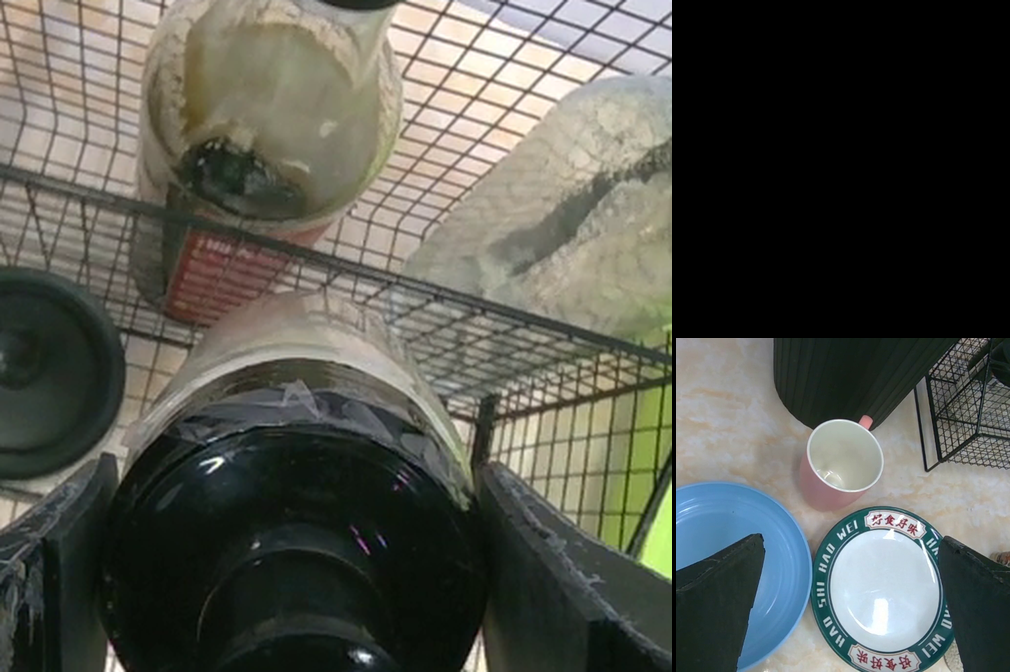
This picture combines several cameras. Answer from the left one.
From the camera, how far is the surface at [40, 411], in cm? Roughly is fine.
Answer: 23 centimeters.
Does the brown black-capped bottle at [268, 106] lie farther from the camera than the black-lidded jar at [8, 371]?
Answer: No.
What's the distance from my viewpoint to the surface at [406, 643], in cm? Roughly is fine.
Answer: 12 centimeters.
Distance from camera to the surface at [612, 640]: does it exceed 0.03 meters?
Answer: Yes.
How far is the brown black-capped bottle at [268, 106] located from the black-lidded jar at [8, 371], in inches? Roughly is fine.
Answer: 4 inches.
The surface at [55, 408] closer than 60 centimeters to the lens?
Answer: Yes.
